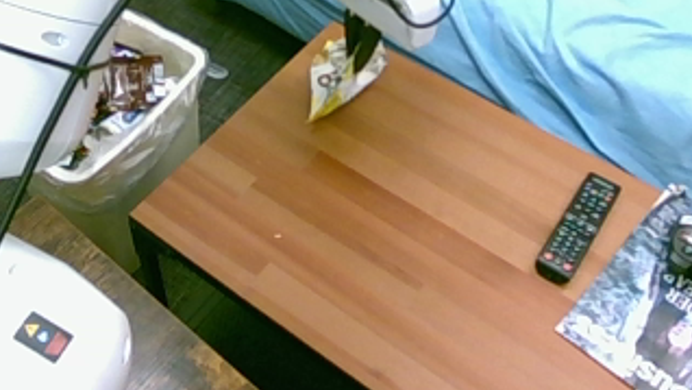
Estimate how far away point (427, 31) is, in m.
0.995
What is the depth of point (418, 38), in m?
0.991
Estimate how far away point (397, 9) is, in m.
1.000
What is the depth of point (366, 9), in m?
1.046
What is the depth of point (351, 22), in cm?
109.3
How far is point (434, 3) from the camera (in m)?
0.982
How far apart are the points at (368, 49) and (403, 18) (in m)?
0.103
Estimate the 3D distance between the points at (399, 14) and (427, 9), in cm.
3.5
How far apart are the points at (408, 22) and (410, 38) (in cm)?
1.9
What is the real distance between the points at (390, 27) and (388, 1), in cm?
3.2
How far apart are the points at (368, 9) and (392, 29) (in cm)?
4.4
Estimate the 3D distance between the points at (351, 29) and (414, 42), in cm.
12.4
